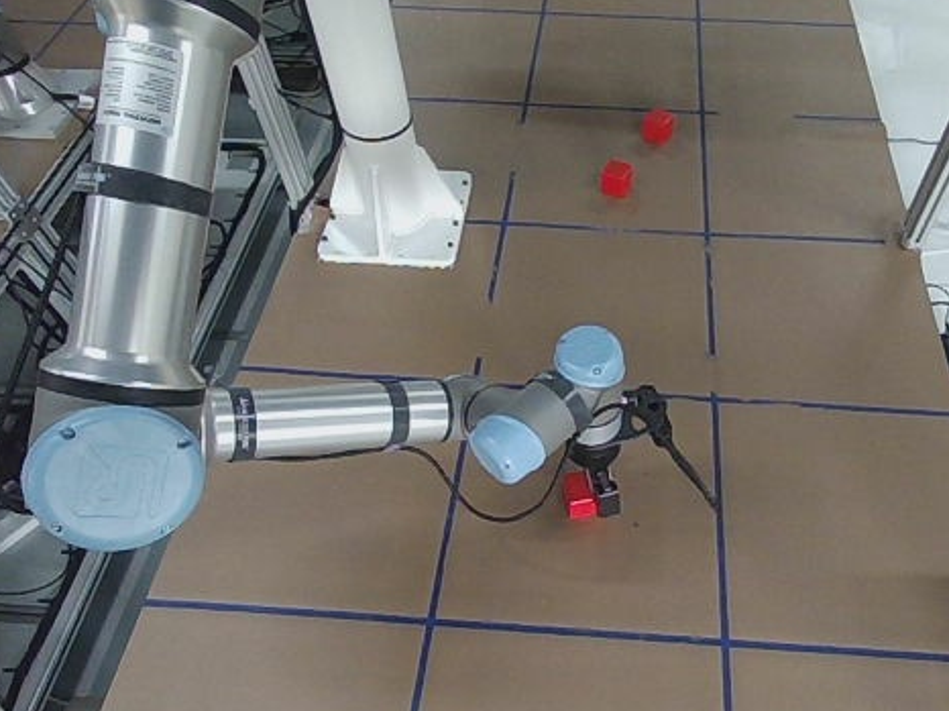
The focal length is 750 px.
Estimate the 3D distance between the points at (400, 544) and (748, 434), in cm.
56.2
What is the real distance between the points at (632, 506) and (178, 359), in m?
0.690
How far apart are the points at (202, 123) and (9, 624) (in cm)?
174.4
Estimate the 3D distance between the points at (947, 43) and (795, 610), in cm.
179.2
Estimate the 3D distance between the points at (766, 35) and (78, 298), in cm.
178.8
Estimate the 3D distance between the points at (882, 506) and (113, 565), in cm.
181.9
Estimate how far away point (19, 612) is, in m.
1.781
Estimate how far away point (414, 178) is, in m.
1.371
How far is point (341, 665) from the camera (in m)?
0.989
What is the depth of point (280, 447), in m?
0.778
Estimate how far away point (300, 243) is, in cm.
144.2
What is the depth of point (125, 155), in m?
0.546
